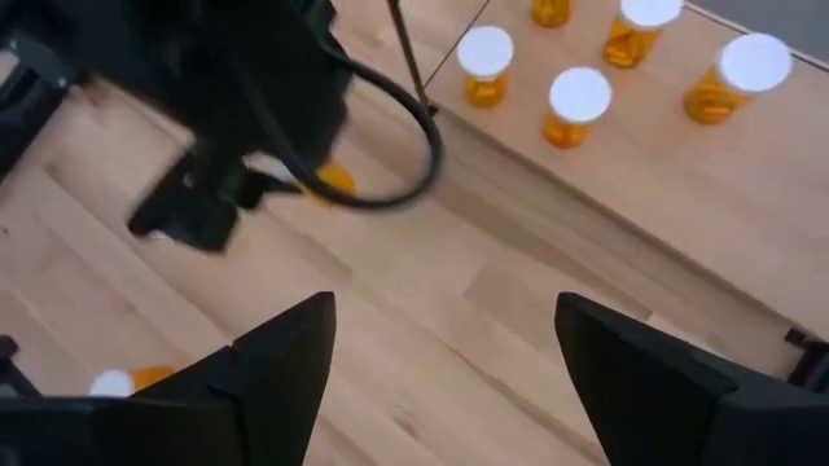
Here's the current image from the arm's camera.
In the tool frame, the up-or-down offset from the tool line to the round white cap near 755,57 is 7.2cm up.
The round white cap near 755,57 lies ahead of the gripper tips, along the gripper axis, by 23.0cm.
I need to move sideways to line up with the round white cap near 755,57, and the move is 23.7cm to the right.
